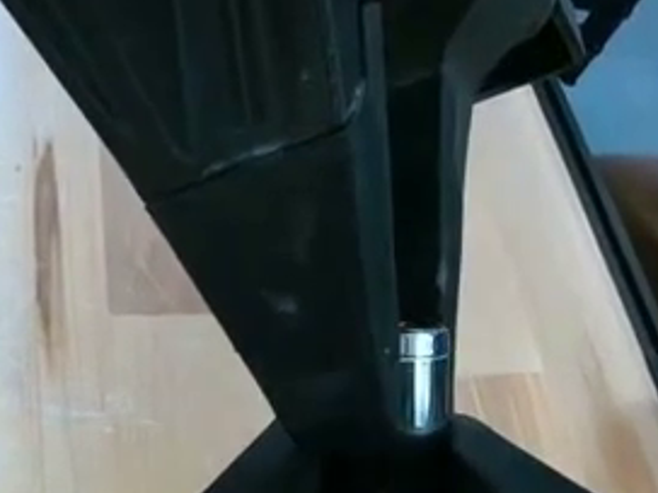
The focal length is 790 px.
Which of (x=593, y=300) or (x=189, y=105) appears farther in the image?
(x=593, y=300)

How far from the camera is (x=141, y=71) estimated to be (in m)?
0.094

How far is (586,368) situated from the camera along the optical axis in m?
0.335

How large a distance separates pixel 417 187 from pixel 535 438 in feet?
0.725

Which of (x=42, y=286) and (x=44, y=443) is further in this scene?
(x=42, y=286)

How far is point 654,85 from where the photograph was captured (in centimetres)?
185.8

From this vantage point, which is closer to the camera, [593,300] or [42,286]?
[42,286]

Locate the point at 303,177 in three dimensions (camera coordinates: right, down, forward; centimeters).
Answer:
(-0.3, -0.8, 8.8)

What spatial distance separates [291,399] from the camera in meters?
0.092

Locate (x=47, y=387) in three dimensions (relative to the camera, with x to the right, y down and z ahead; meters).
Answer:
(-0.096, 0.048, 0.258)

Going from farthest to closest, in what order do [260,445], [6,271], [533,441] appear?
[533,441] → [6,271] → [260,445]

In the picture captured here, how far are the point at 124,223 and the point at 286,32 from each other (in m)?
0.231

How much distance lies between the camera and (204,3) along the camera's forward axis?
0.091 m

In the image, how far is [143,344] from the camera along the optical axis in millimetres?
278

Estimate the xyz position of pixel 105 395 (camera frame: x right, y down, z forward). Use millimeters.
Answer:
(-77, 51, 262)

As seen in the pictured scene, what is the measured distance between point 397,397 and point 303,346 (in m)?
0.013

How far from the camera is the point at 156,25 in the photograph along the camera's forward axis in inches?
3.67

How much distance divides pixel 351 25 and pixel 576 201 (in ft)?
1.065

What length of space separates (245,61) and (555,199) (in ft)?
1.057

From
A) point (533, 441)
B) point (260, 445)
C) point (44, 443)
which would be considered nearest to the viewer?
point (260, 445)

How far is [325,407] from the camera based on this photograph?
91 mm

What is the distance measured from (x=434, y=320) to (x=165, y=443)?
0.182m

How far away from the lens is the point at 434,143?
0.116m
